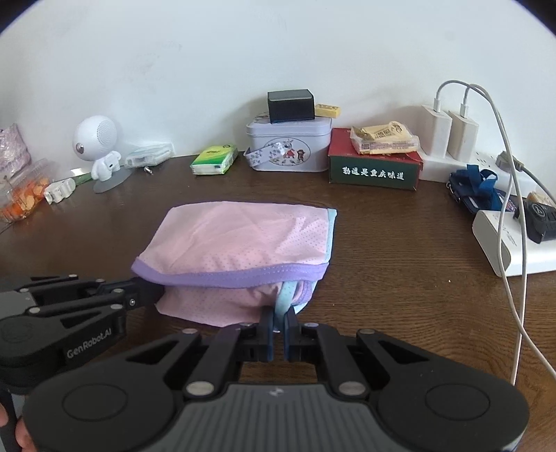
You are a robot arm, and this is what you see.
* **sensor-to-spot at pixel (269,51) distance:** 27 cm
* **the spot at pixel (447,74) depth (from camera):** 23 cm
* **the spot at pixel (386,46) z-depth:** 23 cm
